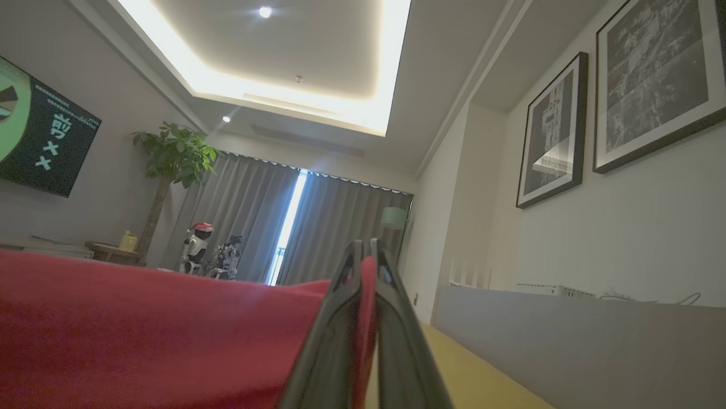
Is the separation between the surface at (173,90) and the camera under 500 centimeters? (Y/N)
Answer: Y
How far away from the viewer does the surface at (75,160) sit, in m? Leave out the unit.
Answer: 2.214
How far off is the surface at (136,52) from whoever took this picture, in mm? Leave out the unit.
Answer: 2625
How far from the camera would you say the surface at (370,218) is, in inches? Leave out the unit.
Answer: 148.9
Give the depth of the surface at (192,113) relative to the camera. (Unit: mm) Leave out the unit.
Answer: 3631
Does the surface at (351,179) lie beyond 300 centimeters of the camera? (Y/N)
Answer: Y
